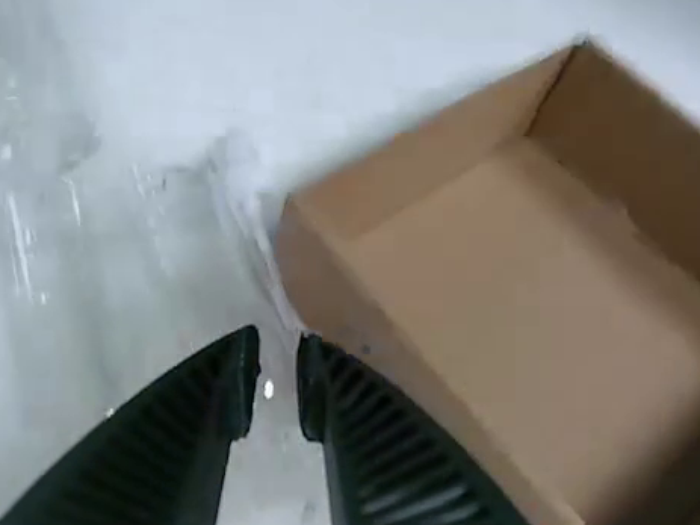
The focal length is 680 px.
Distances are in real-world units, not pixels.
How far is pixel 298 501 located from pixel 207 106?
0.187m

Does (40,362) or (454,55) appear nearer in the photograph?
(40,362)

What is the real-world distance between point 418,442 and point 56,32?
11.97 inches

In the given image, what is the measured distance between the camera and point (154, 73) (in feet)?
1.062

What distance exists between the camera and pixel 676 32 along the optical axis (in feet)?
1.396

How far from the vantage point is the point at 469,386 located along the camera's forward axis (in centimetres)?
25.7

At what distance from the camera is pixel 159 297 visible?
260 millimetres

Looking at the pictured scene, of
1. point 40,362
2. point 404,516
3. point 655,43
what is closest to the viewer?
point 404,516

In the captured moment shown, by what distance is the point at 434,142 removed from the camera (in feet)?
0.901

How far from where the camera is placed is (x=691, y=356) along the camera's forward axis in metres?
0.285

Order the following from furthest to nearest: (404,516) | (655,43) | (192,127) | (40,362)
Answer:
(655,43) → (192,127) → (40,362) → (404,516)

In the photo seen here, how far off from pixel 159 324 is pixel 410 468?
175 mm

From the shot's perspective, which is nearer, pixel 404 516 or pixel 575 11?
pixel 404 516

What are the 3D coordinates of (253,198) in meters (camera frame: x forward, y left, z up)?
(0.292, 0.042, 0.027)

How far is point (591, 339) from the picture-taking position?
0.280m

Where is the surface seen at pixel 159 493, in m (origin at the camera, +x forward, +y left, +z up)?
(0.091, 0.026, -0.031)

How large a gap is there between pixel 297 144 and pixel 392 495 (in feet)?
0.784

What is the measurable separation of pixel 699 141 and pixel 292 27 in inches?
7.92

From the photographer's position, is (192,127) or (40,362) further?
(192,127)

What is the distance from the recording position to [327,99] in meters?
0.334

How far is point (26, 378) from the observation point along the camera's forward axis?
0.754 ft

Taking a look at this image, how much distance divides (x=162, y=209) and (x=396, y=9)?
18.9 centimetres

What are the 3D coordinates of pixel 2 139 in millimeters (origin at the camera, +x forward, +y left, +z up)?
(289, 150, 53)
